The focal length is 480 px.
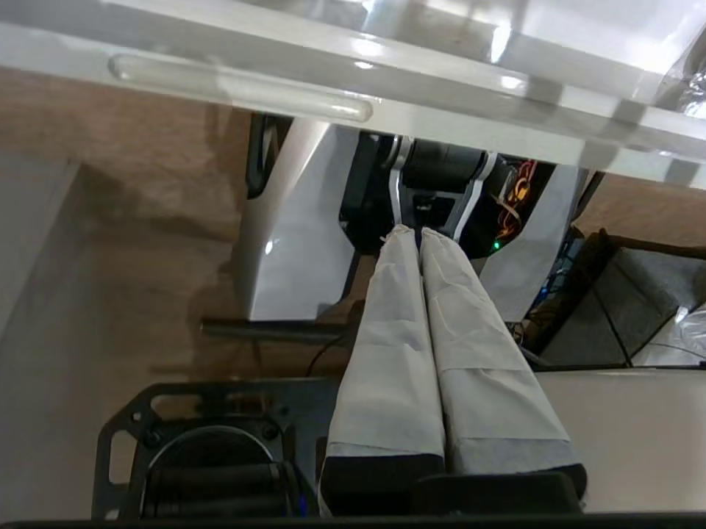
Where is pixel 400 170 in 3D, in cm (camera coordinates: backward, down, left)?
(-74.7, -14.7, -7.5)

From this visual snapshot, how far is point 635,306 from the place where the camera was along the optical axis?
41.92 inches

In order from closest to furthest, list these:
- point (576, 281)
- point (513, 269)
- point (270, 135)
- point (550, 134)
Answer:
point (550, 134) < point (270, 135) < point (513, 269) < point (576, 281)

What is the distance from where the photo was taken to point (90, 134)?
2.713 ft

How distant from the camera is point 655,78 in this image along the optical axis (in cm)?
50.4

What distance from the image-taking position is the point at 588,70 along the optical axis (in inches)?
18.99

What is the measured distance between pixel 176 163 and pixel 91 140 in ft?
0.45

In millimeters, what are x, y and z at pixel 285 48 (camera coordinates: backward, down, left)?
(-270, -121, 38)

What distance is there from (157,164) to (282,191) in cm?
33.2

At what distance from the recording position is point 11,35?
211 millimetres

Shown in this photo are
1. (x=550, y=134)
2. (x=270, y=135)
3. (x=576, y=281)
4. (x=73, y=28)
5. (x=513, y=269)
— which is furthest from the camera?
(x=576, y=281)

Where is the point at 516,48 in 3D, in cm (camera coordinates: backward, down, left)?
(-45.7, -21.0, -16.0)

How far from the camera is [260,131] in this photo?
663mm

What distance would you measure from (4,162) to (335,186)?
57.3 cm

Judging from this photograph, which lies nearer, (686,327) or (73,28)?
(73,28)

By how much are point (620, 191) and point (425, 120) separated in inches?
42.21

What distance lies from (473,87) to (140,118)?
69.0 centimetres

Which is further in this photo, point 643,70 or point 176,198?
point 176,198

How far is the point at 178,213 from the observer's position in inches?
37.67

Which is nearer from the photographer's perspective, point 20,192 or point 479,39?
point 479,39

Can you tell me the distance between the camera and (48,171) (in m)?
0.83

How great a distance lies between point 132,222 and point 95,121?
20.8 cm

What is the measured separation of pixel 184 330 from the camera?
1.15m
